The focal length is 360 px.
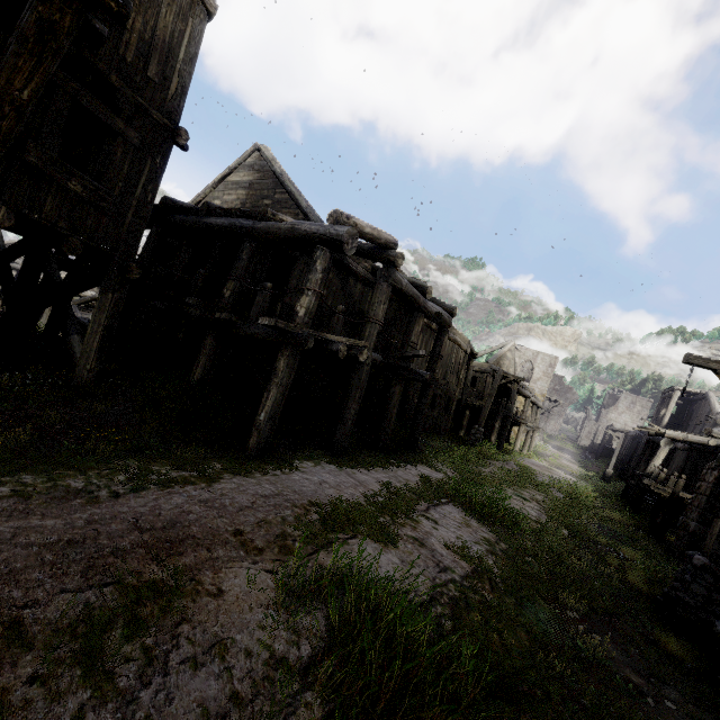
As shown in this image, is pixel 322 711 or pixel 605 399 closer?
pixel 322 711

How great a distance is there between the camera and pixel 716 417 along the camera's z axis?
27.9m

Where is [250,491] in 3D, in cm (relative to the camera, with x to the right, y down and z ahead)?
(-150, 179, 493)

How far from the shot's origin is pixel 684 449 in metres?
23.9

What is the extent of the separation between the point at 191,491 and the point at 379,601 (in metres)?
2.58

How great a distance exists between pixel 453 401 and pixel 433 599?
61.5 feet

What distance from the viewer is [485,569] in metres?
5.15

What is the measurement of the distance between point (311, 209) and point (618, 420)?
6798 cm

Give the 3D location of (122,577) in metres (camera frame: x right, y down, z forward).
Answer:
(-1.94, 1.77, 2.93)

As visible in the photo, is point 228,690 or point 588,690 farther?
point 588,690

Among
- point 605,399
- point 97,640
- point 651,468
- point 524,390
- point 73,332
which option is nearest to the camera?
point 97,640

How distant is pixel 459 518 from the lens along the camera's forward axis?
7020mm

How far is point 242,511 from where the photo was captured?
443 cm

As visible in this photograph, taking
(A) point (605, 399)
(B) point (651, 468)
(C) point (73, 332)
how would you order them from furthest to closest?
(A) point (605, 399) > (B) point (651, 468) > (C) point (73, 332)

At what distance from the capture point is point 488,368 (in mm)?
28078

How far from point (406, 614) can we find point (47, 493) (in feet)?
12.3

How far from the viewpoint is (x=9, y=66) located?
14.0ft

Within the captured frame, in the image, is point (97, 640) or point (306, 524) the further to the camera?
point (306, 524)

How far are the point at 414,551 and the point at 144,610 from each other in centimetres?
334

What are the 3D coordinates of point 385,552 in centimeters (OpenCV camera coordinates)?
(33, 250, 467)

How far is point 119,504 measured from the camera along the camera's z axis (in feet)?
12.6

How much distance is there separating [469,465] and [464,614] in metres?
8.22

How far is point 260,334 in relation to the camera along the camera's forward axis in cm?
732
